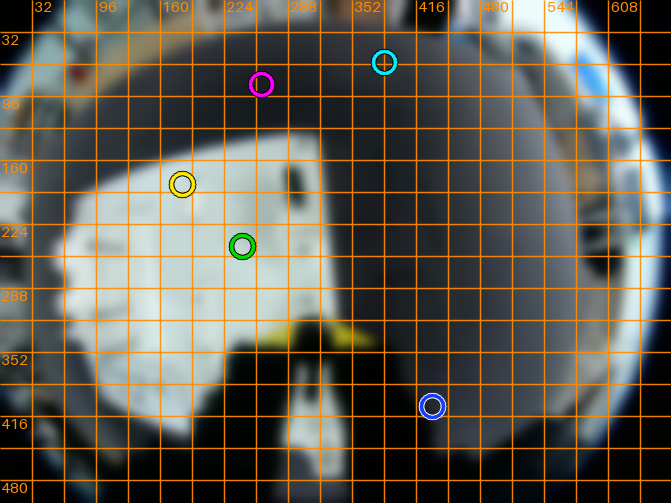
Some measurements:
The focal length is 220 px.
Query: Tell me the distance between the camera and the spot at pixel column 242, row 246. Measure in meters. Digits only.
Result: 0.142
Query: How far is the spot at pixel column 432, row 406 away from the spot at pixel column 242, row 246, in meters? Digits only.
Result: 0.213
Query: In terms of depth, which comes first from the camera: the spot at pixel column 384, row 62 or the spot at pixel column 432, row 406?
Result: spot at pixel column 432, row 406
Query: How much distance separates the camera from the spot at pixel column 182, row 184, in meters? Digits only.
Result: 0.144
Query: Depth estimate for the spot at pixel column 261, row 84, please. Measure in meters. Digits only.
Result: 0.164
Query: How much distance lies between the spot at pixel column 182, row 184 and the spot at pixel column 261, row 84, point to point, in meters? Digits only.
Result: 0.119
